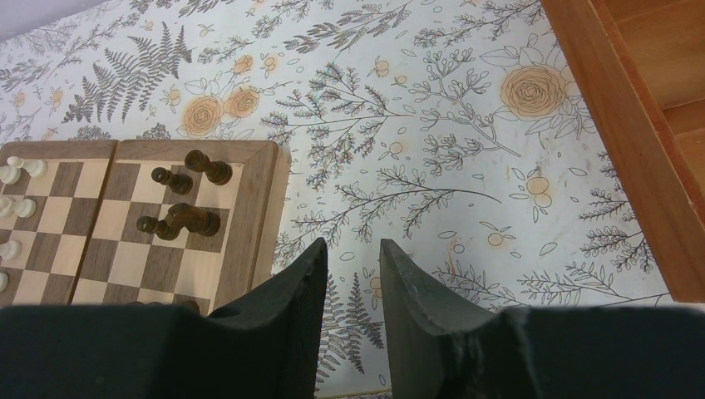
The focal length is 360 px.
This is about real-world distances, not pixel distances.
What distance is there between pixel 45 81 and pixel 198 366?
0.500 meters

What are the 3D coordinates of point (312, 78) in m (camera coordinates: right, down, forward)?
(-0.035, -0.101, 0.289)

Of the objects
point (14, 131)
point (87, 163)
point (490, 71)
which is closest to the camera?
point (490, 71)

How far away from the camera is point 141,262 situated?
256 mm

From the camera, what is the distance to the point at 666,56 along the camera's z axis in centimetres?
21.6

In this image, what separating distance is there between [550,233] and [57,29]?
54.2 cm

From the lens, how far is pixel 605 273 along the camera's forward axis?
0.198m

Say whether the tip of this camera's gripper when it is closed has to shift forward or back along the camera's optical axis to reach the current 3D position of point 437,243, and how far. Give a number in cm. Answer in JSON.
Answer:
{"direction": "forward", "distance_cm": 7.9}

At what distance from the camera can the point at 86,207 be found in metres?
0.285

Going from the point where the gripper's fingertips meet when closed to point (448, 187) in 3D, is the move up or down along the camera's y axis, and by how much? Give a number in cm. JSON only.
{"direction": "up", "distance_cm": 2.9}

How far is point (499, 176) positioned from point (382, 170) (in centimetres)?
7.7

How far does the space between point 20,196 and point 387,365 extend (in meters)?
0.342

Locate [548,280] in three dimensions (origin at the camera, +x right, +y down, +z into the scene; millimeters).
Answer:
(110, 44, 205)

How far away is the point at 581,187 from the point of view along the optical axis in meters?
0.213

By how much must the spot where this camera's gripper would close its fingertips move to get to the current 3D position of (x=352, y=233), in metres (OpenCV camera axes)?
(-0.002, 0.002, 0.096)

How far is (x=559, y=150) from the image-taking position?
0.222 m

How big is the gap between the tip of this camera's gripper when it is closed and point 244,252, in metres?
0.114

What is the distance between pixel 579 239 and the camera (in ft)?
0.676

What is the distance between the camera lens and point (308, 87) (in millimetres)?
288

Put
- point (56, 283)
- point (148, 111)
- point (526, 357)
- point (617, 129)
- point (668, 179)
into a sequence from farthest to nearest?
point (148, 111), point (56, 283), point (617, 129), point (668, 179), point (526, 357)

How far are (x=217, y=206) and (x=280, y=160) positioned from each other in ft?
0.178

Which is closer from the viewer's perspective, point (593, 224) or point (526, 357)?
point (526, 357)

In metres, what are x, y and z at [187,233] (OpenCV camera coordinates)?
(-0.118, 0.021, 0.252)

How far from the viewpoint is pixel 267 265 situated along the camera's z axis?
0.248 m

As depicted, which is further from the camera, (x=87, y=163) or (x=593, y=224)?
(x=87, y=163)

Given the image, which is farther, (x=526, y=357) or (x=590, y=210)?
(x=590, y=210)

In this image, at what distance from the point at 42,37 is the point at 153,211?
32.4 cm
